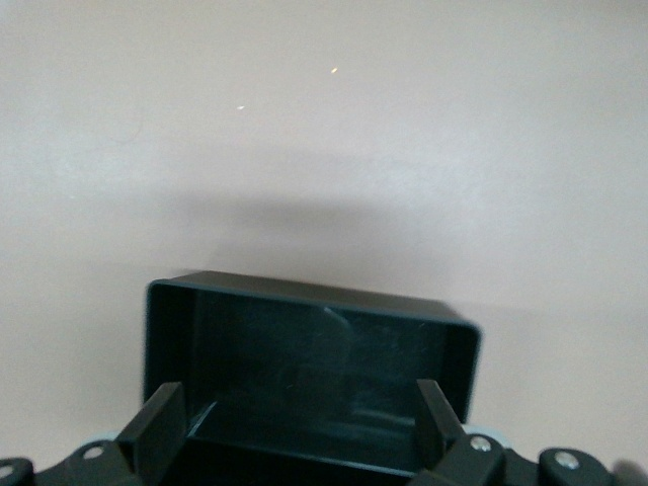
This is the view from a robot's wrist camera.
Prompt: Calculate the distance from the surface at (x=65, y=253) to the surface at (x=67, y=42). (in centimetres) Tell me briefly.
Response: Going straight from the surface at (x=65, y=253) to the surface at (x=67, y=42) covers 26.3 cm.

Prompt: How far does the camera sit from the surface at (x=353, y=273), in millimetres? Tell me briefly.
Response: The surface at (x=353, y=273) lies at roughly 470 mm from the camera.

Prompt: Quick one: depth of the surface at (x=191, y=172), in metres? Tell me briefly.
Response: The surface at (x=191, y=172) has a depth from the camera of 0.476 m.

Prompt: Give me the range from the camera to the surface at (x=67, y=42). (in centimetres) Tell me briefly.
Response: Measured from the camera, the surface at (x=67, y=42) is 47.6 cm away.

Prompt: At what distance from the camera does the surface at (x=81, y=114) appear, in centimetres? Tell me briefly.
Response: From the viewpoint of this photo, the surface at (x=81, y=114) is 48.2 cm away.

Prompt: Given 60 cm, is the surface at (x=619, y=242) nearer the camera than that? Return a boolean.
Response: True

